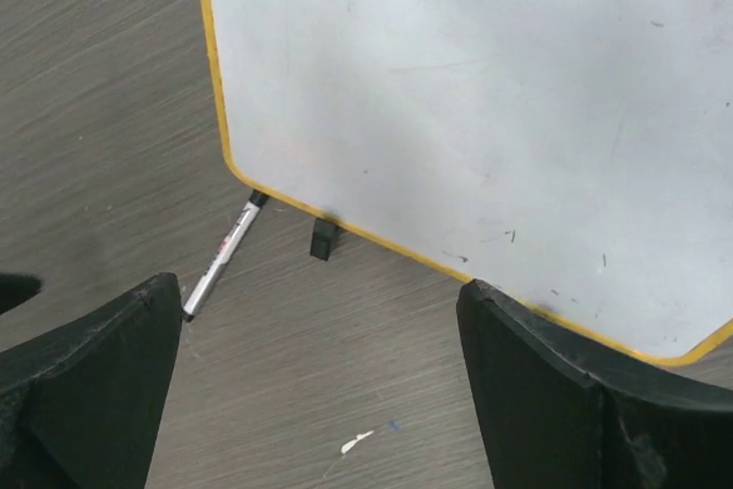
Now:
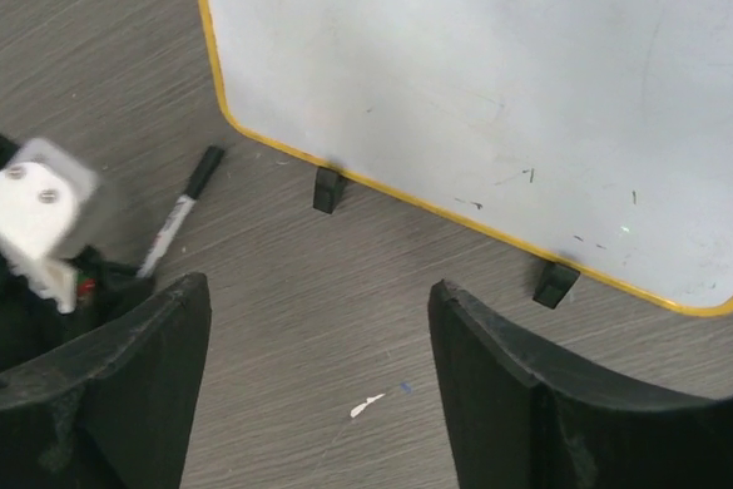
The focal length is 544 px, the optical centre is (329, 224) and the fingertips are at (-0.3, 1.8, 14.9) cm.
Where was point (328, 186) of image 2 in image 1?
[325, 236]
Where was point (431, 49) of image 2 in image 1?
[425, 124]
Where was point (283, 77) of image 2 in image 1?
[287, 135]
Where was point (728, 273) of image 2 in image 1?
[688, 329]
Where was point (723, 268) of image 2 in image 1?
[683, 325]
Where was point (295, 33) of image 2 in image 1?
[300, 100]
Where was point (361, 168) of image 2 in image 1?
[356, 220]
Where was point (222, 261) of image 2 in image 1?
[219, 301]
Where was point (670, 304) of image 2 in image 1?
[637, 353]
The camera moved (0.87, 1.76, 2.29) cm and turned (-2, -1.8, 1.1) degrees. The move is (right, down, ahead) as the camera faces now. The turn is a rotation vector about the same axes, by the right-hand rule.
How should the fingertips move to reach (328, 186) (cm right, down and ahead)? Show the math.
Same point in image 1: (325, 236)
Lens distortion: small
Without the rotation = (325, 236) rotated by (2, 1.8, -1.1) degrees = (342, 217)
Parallax in y = 217 − 186 = 31 px
Pixels from centre = 217 − 224 = -7 px
Depth = (focal length × move down − pixels from centre × move ahead) ÷ parallax = (544 × 1.76 − (-7) × 2.29) ÷ 31 = (957.44 − (-16.03)) ÷ 31 = 973.47 ÷ 31 = 31.4 cm
Right of the camera = (x − centre x) × depth ÷ focal length = (328 − 329) × 31.4 ÷ 544 = -0.1 cm
Down from the camera = (y − centre y) × depth ÷ focal length = (186 − 224) × 31.4 ÷ 544 = -2.2 cm
Offset = (right, down, depth) − fingertips = (-0.1, -2.2, 31.4) − (-0.3, 1.8, 14.9) = (0.2, -4.0, 16.5) cm
Would closing now pinch that exact spot? no
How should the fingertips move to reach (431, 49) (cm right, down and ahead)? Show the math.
Same point in image 1: (425, 124)
Lens distortion: small
Without the rotation = (425, 124) rotated by (2, 1.8, -1.1) degrees = (441, 102)
Parallax in y = 102 − 49 = 53 px
Pixels from centre = 102 − 224 = -122 px
Depth = (focal length × move down − pixels from centre × move ahead) ÷ parallax = (544 × 1.76 − (-122) × 2.29) ÷ 53 = (957.44 − (-279.38)) ÷ 53 = 1236.82 ÷ 53 = 23.3 cm
Right of the camera = (x − centre x) × depth ÷ focal length = (431 − 329) × 23.3 ÷ 544 = 4.4 cm
Down from the camera = (y − centre y) × depth ÷ focal length = (49 − 224) × 23.3 ÷ 544 = -7.5 cm
Offset = (right, down, depth) − fingertips = (4.4, -7.5, 23.3) − (-0.3, 1.8, 14.9) = (4.7, -9.3, 8.4) cm
Would closing now pinch that exact spot? no
